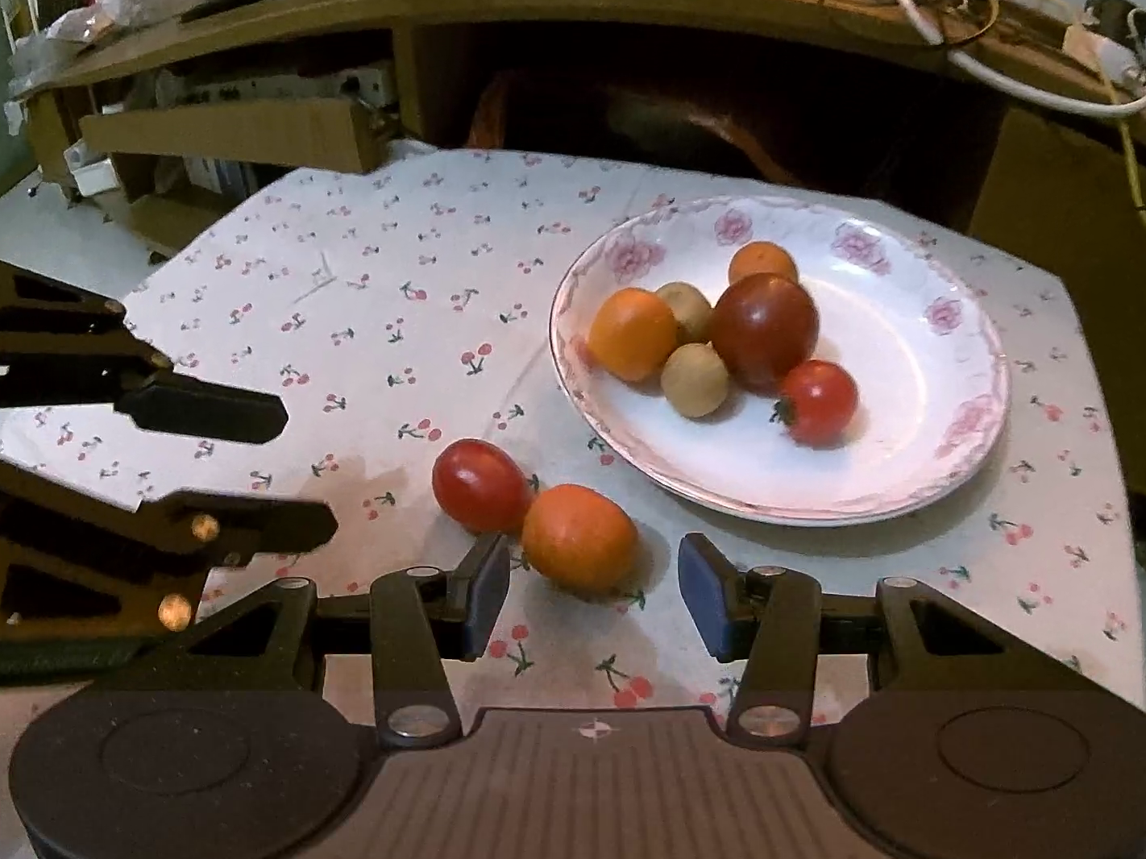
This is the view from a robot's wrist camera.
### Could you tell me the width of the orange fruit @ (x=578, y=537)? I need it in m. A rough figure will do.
0.03 meters

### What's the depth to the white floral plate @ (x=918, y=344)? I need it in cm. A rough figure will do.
23 centimeters

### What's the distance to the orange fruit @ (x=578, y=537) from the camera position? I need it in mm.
164 millimeters

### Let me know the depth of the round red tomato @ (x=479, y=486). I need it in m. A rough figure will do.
0.19 meters

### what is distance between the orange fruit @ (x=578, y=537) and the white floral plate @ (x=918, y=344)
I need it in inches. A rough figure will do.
7 inches

